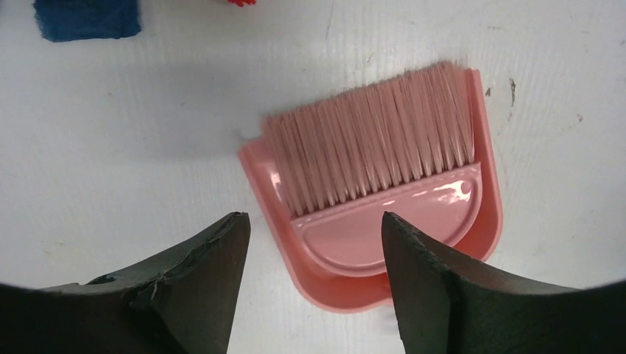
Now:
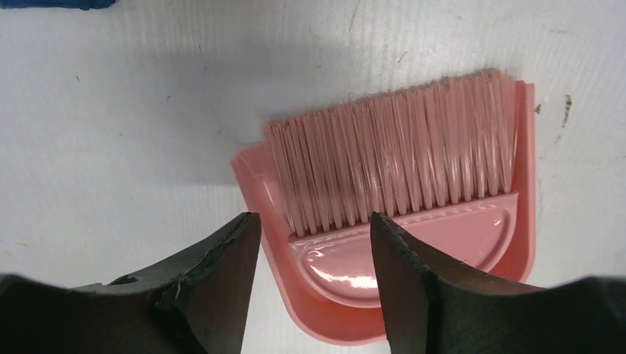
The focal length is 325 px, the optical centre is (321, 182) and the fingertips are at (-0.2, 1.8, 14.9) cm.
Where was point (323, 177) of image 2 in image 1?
[315, 163]
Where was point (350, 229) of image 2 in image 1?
[342, 206]
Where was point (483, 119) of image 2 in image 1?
[443, 102]
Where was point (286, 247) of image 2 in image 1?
[289, 225]
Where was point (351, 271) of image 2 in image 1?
[348, 243]
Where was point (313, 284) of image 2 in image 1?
[315, 257]
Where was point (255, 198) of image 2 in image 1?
[260, 185]
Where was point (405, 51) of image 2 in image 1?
[372, 53]
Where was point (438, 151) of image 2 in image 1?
[409, 133]
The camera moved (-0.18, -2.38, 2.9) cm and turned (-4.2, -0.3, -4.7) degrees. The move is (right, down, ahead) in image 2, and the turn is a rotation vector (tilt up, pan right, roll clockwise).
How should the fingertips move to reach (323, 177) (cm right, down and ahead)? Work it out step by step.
In image 1: (315, 163)
Lens distortion: small
Without the rotation = (315, 163) rotated by (4.2, 0.3, 4.7) degrees = (319, 139)
Parallax in y = 139 - 177 = -38 px
Pixels from centre = 139 - 182 = -43 px
Depth = (focal length * move down - pixels from centre * move ahead) / parallax = (325 * (-2.38) - (-43) * 2.9) / (-38) = (-773.5 - (-124.7)) / (-38) = -648.8 / (-38) = 17.1 cm
Right of the camera = (x - centre x) * depth / focal length = (323 - 321) * 17.1 / 325 = 0.1 cm
Down from the camera = (y - centre y) * depth / focal length = (177 - 182) * 17.1 / 325 = -0.3 cm
Offset = (right, down, depth) - fingertips = (0.1, -0.3, 17.1) - (-0.2, 1.8, 14.9) = (0.3, -2.1, 2.2) cm
Is that point where the fingertips would close? no
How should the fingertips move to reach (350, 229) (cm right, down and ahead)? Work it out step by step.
In image 1: (342, 206)
Lens distortion: small
Without the rotation = (342, 206) rotated by (4.2, 0.3, 4.7) degrees = (343, 184)
Parallax in y = 184 - 229 = -45 px
Pixels from centre = 184 - 182 = 2 px
Depth = (focal length * move down - pixels from centre * move ahead) / parallax = (325 * (-2.38) - 2 * 2.9) / (-45) = (-773.5 - 5.8) / (-45) = -779.3 / (-45) = 17.3 cm
Right of the camera = (x - centre x) * depth / focal length = (350 - 321) * 17.3 / 325 = 1.5 cm
Down from the camera = (y - centre y) * depth / focal length = (229 - 182) * 17.3 / 325 = 2.5 cm
Offset = (right, down, depth) - fingertips = (1.5, 2.5, 17.3) - (-0.2, 1.8, 14.9) = (1.7, 0.7, 2.4) cm
Is that point where the fingertips would close? no
